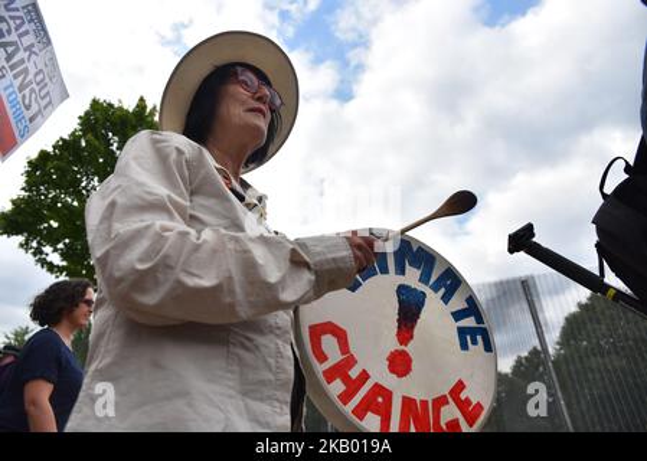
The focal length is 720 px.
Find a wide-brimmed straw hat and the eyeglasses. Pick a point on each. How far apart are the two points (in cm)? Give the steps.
Wide-brimmed straw hat: pixel (228, 55), depth ≈ 178.5 cm
Eyeglasses: pixel (255, 84), depth ≈ 169.4 cm
Offset in the image plane ≈ 11.8 cm
Depth offset = 178.5 - 169.4 = 9.1 cm
Total distance = √(offset in the image plane² + depth offset²) = √(11.8² + 9.1²) = 14.9 cm
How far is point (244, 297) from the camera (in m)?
1.099
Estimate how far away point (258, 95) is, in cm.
165.9
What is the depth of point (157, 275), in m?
1.072
